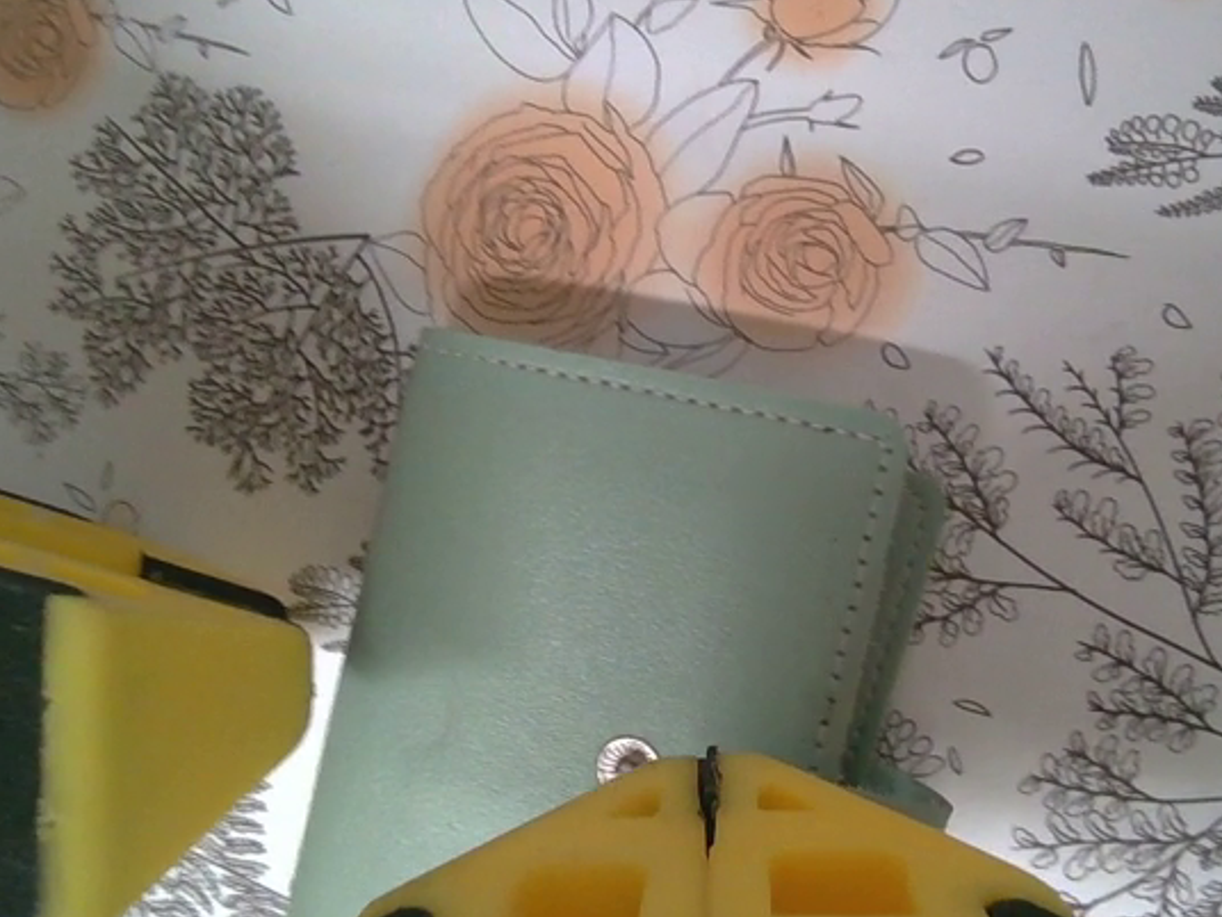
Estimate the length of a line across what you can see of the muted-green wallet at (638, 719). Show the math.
Actual span ≈ 7.9 cm
Endpoints: (348, 665), (883, 765)
Span in the image = √((883 − 348)² + (765 − 665)²) = 544 px
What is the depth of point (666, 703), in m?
0.12
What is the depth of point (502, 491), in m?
0.12
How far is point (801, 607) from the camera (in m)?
0.11
